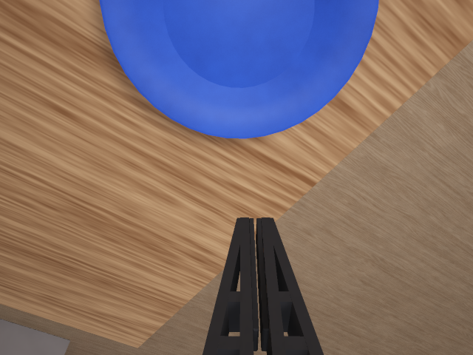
1. Please report the distance between the fingertips and the plate at <239, 58>.
26.6cm
2. Report fingertip-to-point at <180, 137> range.
30.5cm
3. How far apart sideways are the gripper tips and the point at <306, 109>, and in what direction?
6.6cm to the right
4. Quick one: is the point at <335, 5> leftward of the tool tip? Answer yes or no.
No
